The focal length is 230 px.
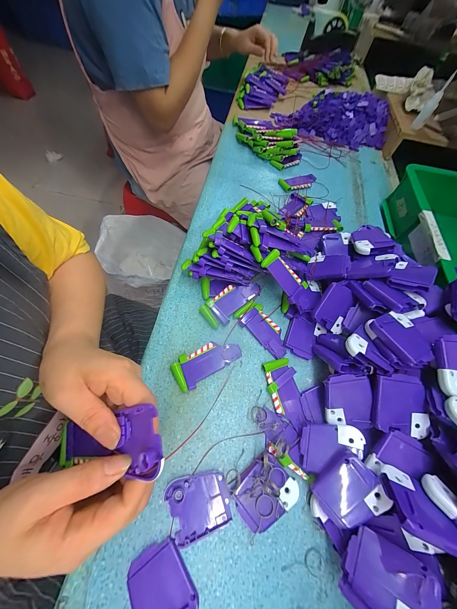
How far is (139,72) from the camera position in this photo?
47.1 centimetres

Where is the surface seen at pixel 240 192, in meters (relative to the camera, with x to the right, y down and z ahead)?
(0.025, -0.231, 0.463)

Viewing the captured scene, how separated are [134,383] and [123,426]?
0.113 ft

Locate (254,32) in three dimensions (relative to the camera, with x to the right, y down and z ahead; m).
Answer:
(0.070, -0.731, 0.605)

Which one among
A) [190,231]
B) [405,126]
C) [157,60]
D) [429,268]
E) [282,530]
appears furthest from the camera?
[405,126]

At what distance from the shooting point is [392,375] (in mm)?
243

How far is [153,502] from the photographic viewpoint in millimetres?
231

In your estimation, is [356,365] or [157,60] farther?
[157,60]

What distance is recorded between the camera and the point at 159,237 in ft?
3.031

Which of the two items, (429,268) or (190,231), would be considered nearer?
(429,268)

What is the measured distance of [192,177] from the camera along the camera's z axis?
0.699m

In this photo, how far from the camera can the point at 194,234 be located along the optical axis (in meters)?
0.397

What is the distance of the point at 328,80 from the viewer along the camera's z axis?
2.280 ft

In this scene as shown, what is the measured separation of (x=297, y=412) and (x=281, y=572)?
5.61 inches

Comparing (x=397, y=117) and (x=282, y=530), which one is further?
(x=397, y=117)

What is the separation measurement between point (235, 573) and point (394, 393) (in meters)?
0.235

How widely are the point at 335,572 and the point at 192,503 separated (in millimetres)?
151

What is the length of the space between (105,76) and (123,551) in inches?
32.74

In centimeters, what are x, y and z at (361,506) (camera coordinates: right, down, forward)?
(12.6, 19.2, 21.4)

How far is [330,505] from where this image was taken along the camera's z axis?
220mm

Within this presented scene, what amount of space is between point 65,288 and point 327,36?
1149 mm

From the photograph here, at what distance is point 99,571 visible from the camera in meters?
0.206

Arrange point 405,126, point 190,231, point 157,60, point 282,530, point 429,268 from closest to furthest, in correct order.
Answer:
point 282,530, point 429,268, point 190,231, point 157,60, point 405,126
